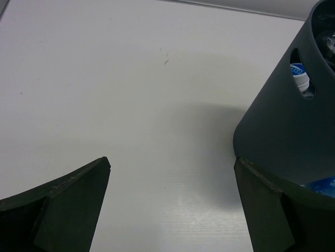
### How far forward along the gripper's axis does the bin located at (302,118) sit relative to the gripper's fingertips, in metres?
approximately 0.078m

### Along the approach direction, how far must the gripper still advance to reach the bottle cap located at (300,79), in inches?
approximately 4.4in

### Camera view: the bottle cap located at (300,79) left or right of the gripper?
right

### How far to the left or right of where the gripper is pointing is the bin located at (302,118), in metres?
right: 0.135m

